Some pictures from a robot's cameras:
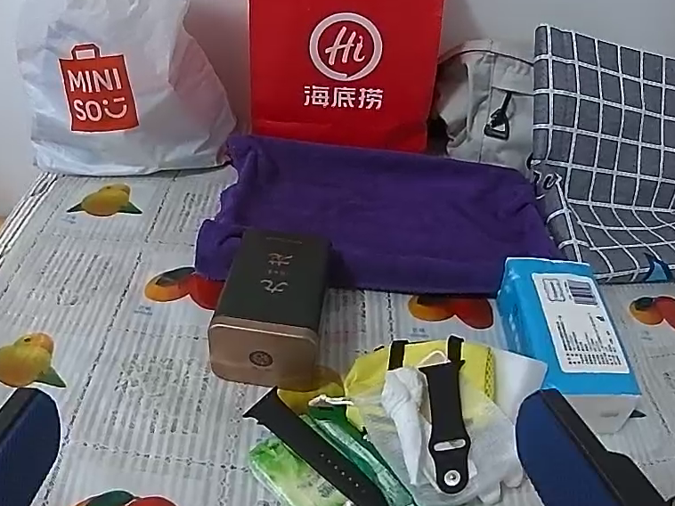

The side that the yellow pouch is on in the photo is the right.
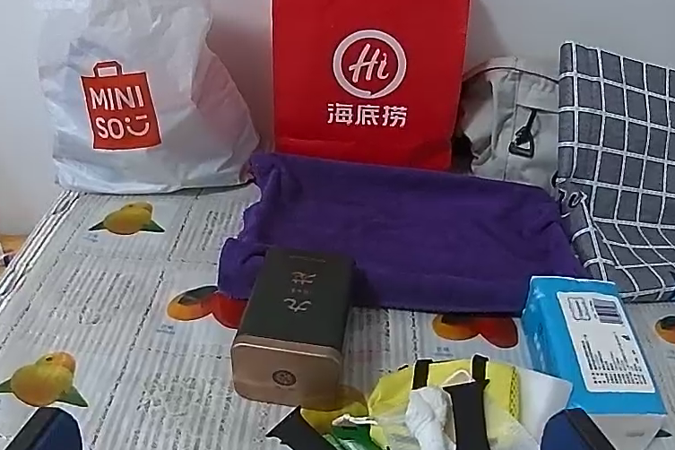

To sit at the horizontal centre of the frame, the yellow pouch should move left.
